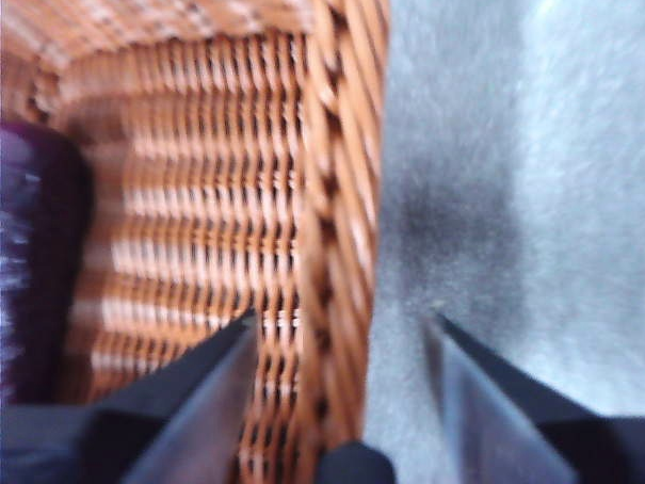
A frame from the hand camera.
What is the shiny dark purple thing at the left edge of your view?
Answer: It looks like an eggplant.
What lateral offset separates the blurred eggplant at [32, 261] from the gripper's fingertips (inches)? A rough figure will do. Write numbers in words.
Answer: left: four inches
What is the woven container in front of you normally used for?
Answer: Holding or carrying things
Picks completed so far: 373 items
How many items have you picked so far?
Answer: You have picked 373 items so far.
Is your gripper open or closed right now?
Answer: Your gripper is open, with a gap between its two fingers.
